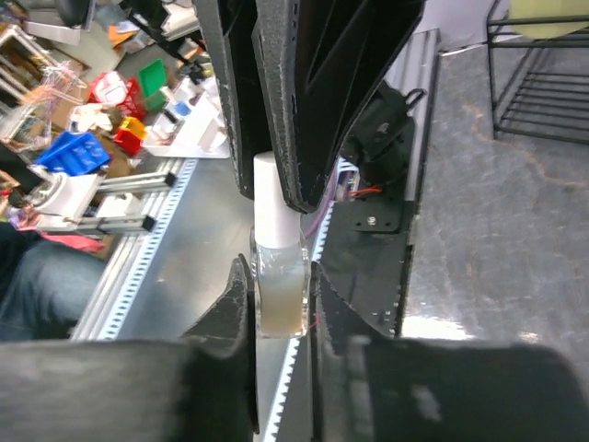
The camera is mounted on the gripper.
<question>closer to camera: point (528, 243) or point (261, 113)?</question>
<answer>point (261, 113)</answer>
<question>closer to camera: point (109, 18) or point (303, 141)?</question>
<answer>point (303, 141)</answer>
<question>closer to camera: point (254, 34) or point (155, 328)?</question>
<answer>point (254, 34)</answer>
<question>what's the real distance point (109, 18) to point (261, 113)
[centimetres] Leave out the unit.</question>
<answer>494.7</answer>
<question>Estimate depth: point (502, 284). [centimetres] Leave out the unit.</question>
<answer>37.7</answer>
